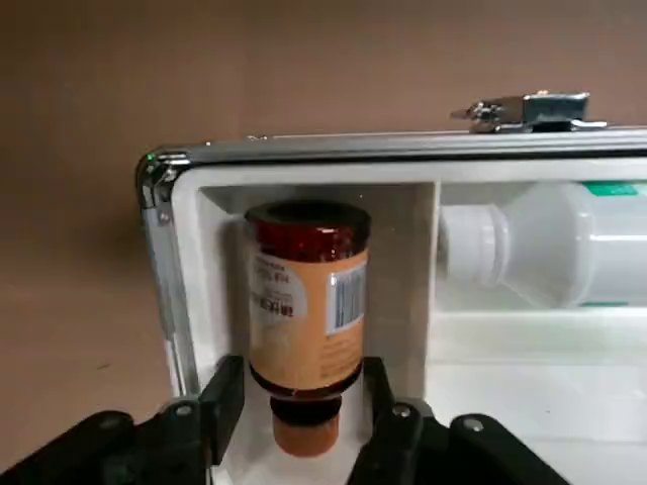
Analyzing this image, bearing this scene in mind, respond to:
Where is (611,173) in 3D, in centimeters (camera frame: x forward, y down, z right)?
(11.8, -2.3, 8.7)

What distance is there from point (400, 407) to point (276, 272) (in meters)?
0.05

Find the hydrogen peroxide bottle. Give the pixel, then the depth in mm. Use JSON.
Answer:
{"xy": [546, 246], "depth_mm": 122}

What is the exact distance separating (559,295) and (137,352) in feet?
0.88

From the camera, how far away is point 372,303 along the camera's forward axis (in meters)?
0.16

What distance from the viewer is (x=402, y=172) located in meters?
0.12

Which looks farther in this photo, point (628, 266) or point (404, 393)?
point (404, 393)

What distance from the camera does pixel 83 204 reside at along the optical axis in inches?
9.89

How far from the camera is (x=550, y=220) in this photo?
122mm

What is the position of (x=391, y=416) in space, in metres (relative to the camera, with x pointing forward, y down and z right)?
(0.103, 0.045, 0.018)

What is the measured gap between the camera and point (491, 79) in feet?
0.71

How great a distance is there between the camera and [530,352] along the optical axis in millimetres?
156

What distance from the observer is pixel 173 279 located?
0.437ft

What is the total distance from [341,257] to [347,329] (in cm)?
2.6

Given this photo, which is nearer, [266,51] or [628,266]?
[628,266]

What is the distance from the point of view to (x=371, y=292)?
0.16 metres

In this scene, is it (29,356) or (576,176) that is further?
(29,356)

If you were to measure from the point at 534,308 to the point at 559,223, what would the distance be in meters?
0.06
